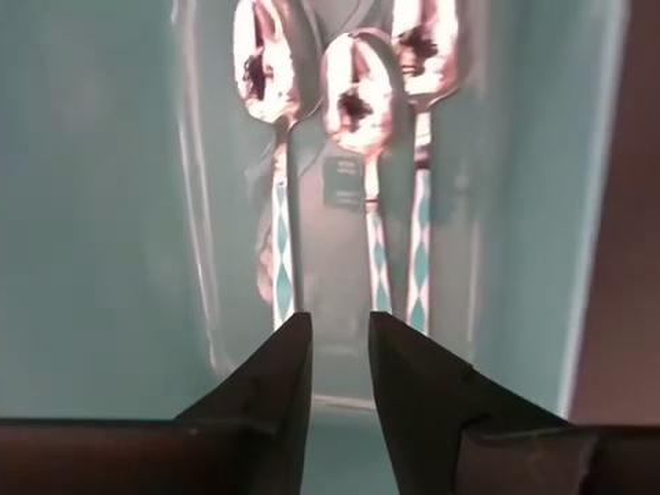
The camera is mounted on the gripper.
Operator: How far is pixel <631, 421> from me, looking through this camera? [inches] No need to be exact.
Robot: About 9 in
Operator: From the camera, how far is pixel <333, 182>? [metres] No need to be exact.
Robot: About 0.21 m
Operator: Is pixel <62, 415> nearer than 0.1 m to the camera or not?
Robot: No
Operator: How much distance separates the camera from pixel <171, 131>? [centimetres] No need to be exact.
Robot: About 21 cm
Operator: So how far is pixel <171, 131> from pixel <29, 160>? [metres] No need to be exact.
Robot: About 0.07 m
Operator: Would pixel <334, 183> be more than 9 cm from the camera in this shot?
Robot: Yes
